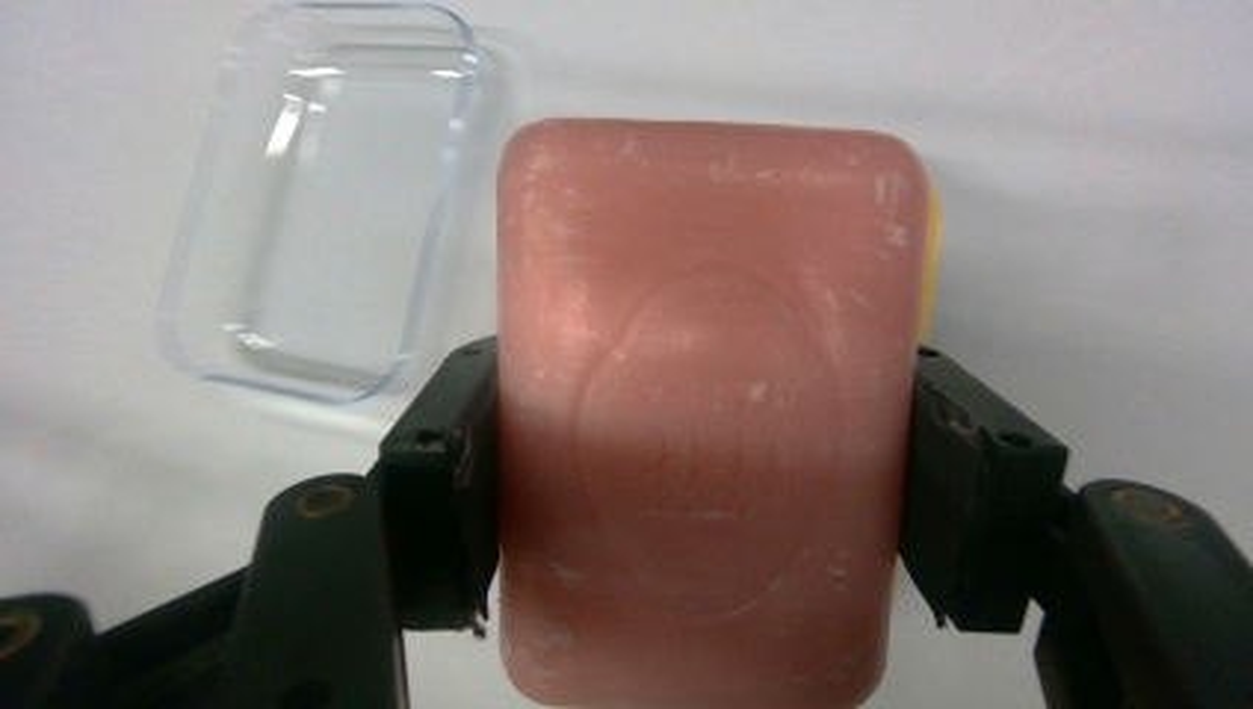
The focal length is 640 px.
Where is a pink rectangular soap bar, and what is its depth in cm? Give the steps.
Position in the image: (710, 243)
Edges: (500, 412), (905, 418)
Apparent size = sqrt((905 - 500)**2 + (418 - 412)**2) = 405 px
Actual size ~ 4.5 cm
Depth = focal length * actual size / apparent size = 640 * 4.5 / 405 = 7.1 cm
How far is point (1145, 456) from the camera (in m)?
0.168
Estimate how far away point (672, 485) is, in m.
0.067
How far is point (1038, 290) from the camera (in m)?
0.179
